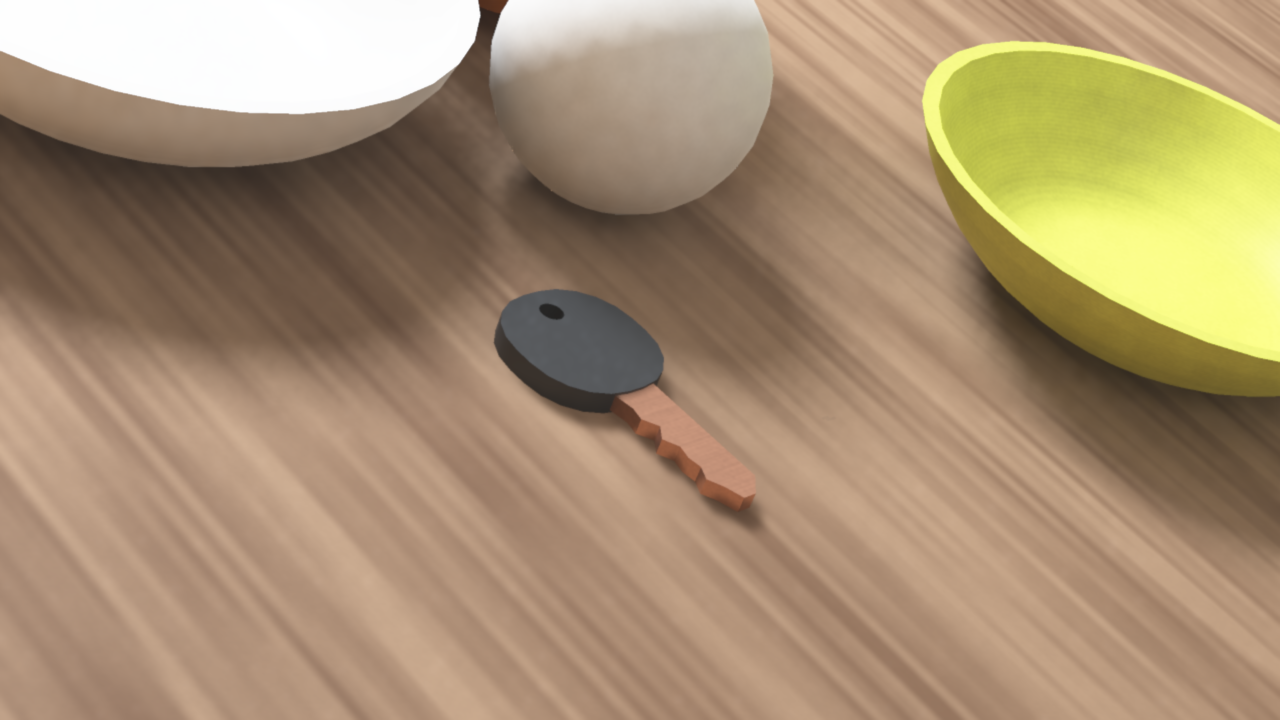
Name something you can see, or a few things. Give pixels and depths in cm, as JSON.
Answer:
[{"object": "bowl", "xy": [1118, 207], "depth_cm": 46.2}]

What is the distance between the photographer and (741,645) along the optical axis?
1.082 feet

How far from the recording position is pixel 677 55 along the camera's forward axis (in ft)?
1.243

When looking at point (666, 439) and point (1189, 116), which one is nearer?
point (666, 439)

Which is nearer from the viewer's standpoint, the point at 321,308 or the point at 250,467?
the point at 250,467

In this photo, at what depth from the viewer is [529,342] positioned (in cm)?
36.4

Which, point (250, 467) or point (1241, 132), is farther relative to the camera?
point (1241, 132)

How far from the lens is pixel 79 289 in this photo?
0.345 m

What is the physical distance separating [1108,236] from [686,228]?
0.287ft

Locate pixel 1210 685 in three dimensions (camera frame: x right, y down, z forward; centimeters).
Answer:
(8.3, 4.7, 35.7)

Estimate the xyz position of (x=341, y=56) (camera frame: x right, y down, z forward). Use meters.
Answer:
(-0.049, -0.050, 0.408)

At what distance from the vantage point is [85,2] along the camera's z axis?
0.401m

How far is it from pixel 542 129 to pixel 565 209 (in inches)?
0.90

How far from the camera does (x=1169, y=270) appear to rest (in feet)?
1.475

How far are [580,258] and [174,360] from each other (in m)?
0.080

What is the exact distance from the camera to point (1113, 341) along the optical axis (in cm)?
40.0

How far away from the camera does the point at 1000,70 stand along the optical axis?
0.454m

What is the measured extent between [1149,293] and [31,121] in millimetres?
199
